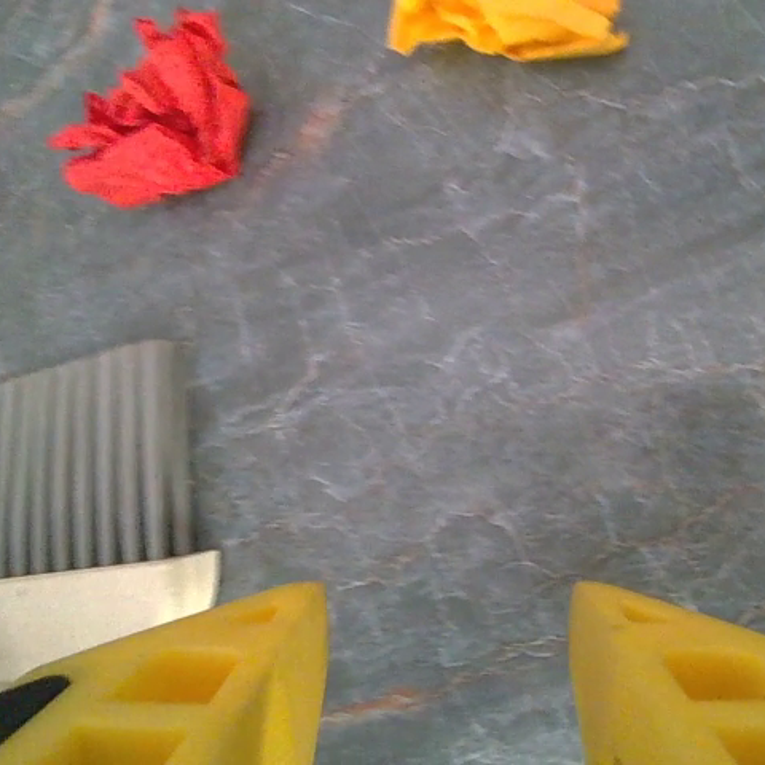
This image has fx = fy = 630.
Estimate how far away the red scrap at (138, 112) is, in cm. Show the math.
Real size: about 5.8 cm
Endpoints: (53, 136), (239, 85)
Apparent size = sqrt((239 - 53)^2 + (136 - 85)^2) = 193 px
Distance from the camera = focal length * real size / apparent size = 630 * 5.8 / 193 = 18.9 cm
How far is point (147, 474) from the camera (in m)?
0.203
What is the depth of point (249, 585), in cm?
18.6
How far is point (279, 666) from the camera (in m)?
0.068
